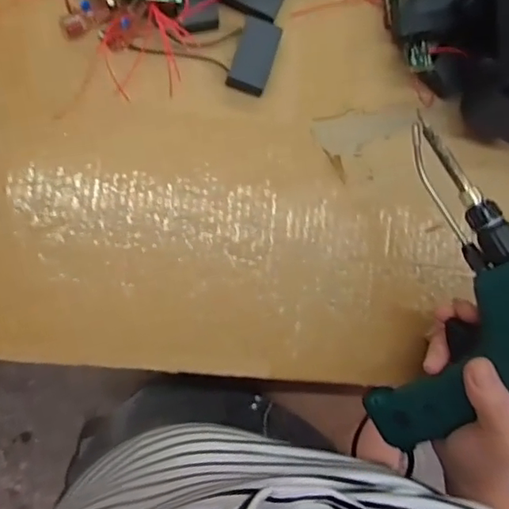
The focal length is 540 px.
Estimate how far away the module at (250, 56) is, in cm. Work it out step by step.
Endpoints: (266, 21), (242, 91)
Physical span ~ 5.2 cm
Apparent span = sqrt((266 - 242)**2 + (91 - 21)**2) = 74 px
Distance = focal length * physical span / apparent span = 540 * 5.2 / 74 = 37.9 cm
